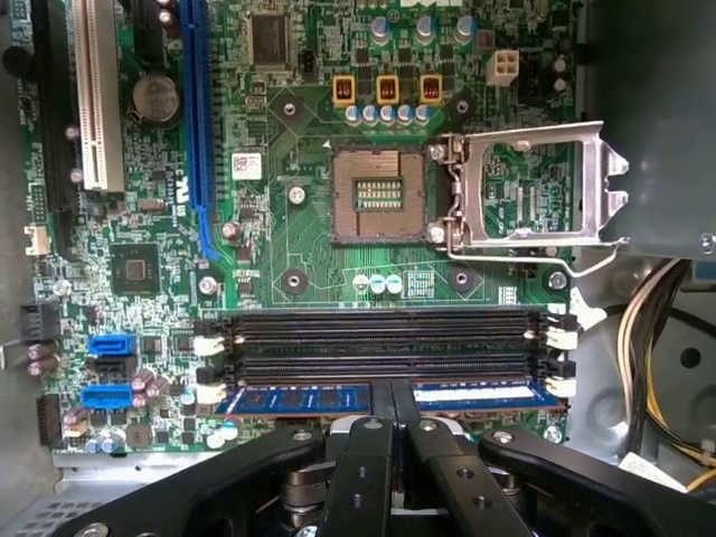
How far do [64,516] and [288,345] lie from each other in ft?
0.411

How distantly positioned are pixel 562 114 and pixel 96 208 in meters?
0.208

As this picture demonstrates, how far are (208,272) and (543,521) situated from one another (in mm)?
159

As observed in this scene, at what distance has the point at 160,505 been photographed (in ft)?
0.269

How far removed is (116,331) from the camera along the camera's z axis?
0.202 meters

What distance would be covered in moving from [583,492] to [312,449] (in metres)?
0.060

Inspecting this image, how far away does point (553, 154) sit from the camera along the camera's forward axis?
19.4 cm

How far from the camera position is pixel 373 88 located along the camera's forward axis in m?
0.190

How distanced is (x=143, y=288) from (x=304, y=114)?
0.349ft

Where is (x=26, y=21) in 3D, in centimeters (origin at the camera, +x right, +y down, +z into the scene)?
(-14.2, -10.7, 18.7)

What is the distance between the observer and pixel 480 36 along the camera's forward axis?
0.187 metres

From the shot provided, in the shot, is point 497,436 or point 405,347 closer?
point 497,436

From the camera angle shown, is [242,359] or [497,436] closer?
[497,436]

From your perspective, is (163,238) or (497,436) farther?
(163,238)

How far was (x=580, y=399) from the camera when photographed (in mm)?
215

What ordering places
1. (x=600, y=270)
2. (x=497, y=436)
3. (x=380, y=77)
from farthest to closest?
(x=600, y=270) > (x=380, y=77) > (x=497, y=436)

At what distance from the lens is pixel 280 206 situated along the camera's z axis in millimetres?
197

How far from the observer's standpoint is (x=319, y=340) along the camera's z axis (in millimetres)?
197

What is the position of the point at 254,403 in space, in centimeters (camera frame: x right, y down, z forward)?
(-4.4, 5.4, 18.4)

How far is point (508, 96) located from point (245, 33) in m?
0.117

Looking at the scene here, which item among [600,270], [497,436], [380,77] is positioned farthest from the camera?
[600,270]

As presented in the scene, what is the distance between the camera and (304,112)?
0.193m

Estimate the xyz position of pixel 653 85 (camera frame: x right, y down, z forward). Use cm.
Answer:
(10.5, -6.7, 15.5)
